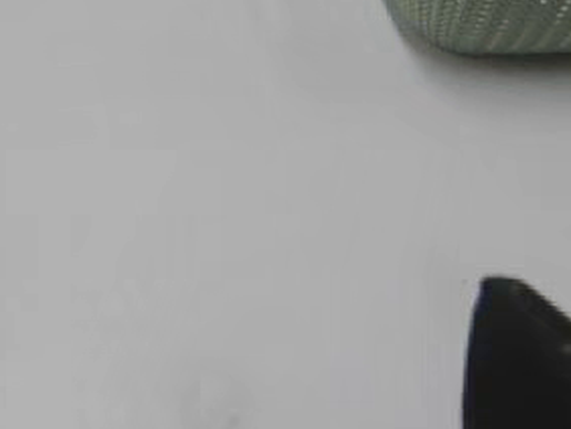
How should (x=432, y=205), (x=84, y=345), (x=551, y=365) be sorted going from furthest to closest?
1. (x=432, y=205)
2. (x=84, y=345)
3. (x=551, y=365)

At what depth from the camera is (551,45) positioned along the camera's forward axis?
0.443 meters

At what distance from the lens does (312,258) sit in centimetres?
39.4

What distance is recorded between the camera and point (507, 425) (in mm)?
110

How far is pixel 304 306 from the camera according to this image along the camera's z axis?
1.259 ft

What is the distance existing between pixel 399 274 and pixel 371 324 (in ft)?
0.083

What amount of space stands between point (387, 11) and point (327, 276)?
0.481 ft

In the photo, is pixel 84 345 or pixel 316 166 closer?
pixel 84 345

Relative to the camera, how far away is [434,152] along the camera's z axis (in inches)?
16.81

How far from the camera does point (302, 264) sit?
0.393 meters

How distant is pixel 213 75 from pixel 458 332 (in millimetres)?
151

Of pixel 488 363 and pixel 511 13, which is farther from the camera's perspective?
pixel 511 13

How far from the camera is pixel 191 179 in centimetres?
40.9

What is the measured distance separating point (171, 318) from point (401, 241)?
0.097 metres

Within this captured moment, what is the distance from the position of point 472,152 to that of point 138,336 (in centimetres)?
16.2

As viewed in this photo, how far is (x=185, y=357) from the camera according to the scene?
0.368 metres

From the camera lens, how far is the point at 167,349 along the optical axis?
36.9 centimetres

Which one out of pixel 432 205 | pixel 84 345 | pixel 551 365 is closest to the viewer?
pixel 551 365

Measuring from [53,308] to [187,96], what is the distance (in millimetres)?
113

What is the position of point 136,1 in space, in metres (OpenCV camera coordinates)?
(-0.070, -0.101, 0.459)

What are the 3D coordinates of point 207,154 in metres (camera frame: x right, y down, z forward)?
(-0.033, -0.025, 0.415)

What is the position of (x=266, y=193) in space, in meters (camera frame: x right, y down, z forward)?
(-0.008, -0.009, 0.408)

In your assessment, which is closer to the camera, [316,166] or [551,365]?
[551,365]
